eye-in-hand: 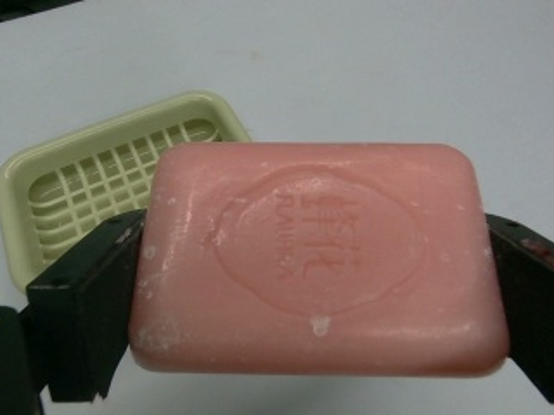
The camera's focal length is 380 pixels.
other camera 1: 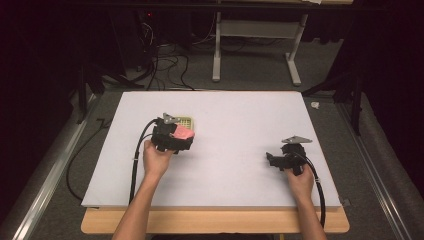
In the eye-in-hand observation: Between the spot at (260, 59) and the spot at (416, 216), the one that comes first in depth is the spot at (416, 216).
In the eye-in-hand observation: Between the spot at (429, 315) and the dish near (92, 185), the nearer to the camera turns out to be the spot at (429, 315).
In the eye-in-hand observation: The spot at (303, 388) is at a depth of 16.5 cm.
